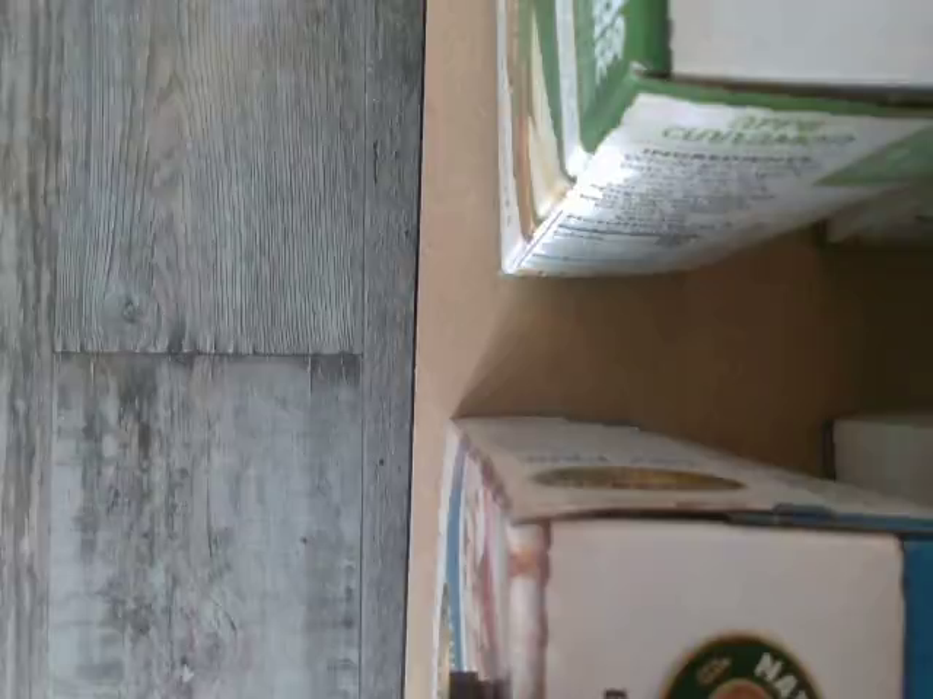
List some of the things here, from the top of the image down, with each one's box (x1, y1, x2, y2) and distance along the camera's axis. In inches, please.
green and white box: [499, 0, 933, 275]; 4.8 in
white box: [668, 0, 933, 89]; 4.1 in
white box: [832, 414, 933, 507]; 10.4 in
green and white box: [434, 418, 933, 699]; 4.0 in

